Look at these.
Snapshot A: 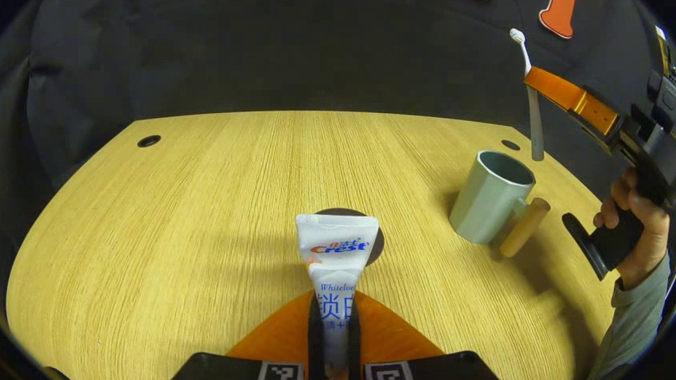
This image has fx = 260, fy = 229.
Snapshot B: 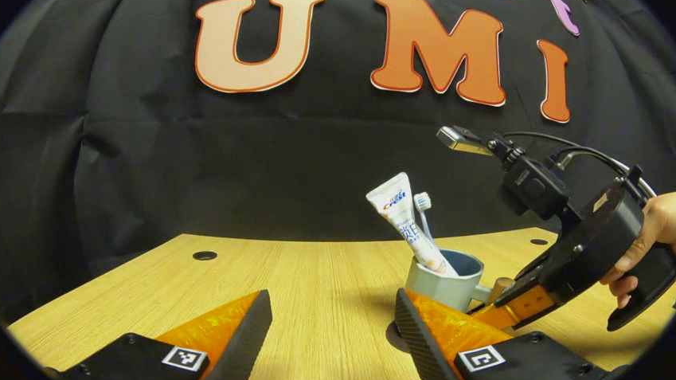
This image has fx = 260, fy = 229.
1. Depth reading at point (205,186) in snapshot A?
Roughly 13.6 inches
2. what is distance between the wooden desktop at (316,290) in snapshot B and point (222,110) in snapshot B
Roughly 17.9 inches
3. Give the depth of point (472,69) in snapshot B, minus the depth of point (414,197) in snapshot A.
5.4 inches
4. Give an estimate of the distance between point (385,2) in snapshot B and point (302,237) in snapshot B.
Roughly 26.8 inches
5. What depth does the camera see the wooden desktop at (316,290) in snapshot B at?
Roughly 16.0 inches
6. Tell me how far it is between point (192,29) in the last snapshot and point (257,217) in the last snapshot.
Roughly 22.2 inches
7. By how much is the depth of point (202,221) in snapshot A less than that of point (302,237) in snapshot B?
12.5 inches
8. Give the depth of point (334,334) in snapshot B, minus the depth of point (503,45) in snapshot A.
-8.2 inches
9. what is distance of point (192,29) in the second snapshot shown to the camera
Roughly 16.6 inches
